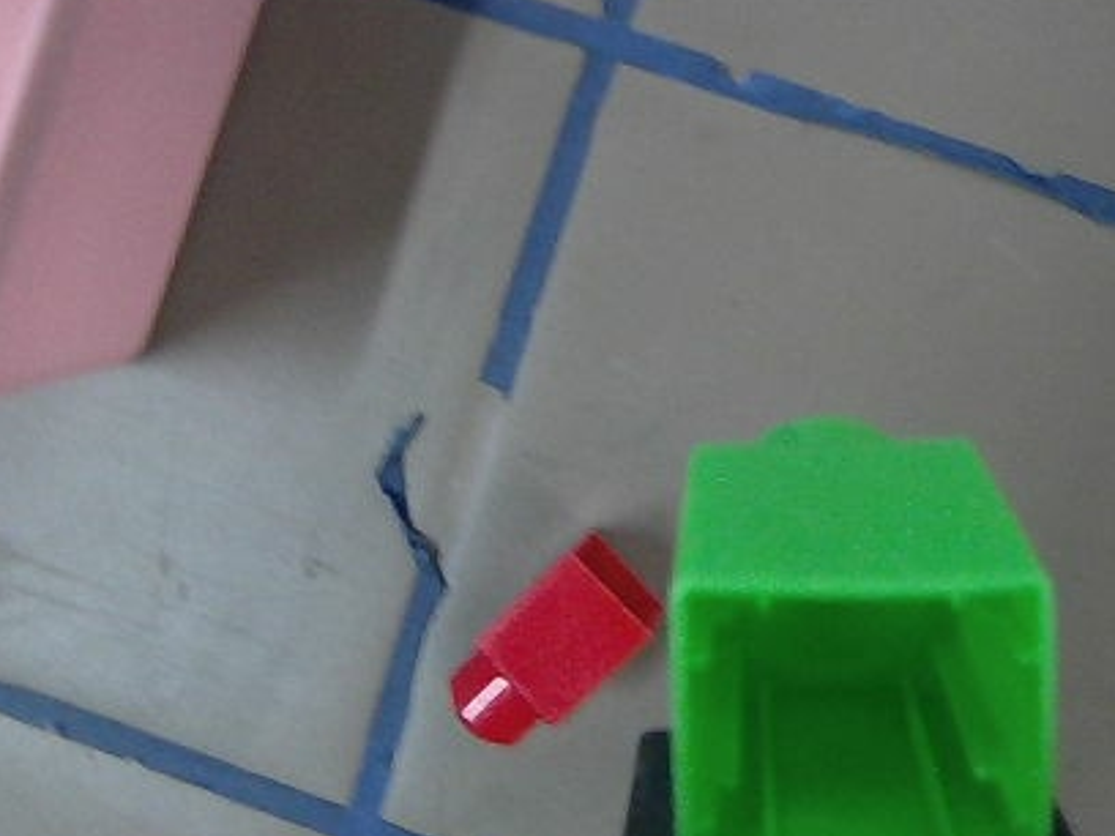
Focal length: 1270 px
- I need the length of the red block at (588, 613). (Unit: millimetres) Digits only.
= 59
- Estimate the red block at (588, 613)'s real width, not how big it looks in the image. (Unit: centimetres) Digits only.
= 3.0
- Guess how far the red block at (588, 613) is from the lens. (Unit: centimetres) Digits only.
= 33.3
